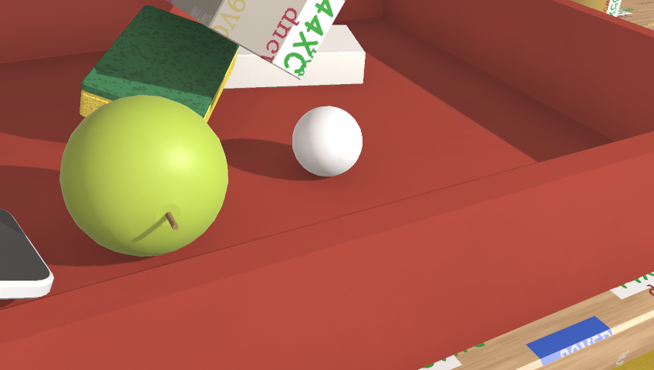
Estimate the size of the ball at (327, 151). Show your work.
Physical size ≈ 3.8 cm
Endpoints: (327, 106), (327, 176)
Apparent size = 176 - 106 = 70 px
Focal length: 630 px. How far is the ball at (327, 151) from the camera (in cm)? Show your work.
Depth = focal length * physical size / apparent size = 630 * 3.8 / 70 = 34.2 cm
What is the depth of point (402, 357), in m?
0.240
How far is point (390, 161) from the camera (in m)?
0.383
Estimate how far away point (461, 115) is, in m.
0.443
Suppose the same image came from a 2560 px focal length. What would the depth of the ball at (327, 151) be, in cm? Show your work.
Depth = focal length * physical size / apparent size = 2560 * 3.8 / 70 = 139.0 cm
